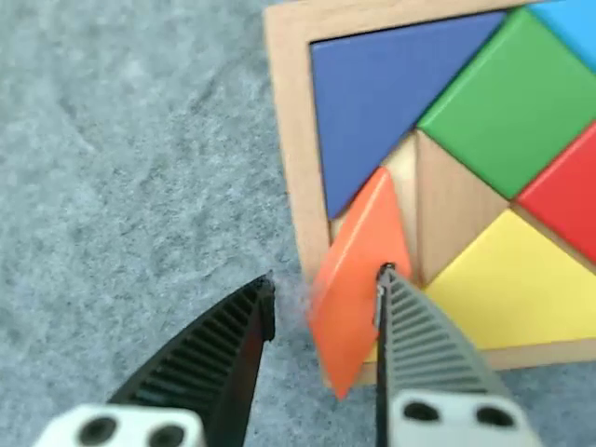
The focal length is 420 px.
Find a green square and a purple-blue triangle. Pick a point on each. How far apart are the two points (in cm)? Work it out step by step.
Green square: at (511, 102), depth ≈ 10.5 cm
Purple-blue triangle: at (383, 89), depth ≈ 10.8 cm
Gap in the image plane ≈ 3.2 cm
Depth gap = 10.8 − 10.5 = 0.3 cm
Total distance = √(gap in the image plane² + depth gap²) = √(3.2² + 0.3²) = 3.2 cm
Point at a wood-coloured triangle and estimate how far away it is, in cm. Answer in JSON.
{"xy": [455, 209], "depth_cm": 11.9}
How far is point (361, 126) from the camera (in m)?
0.11
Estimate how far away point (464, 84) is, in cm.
10.4
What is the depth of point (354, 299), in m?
0.13
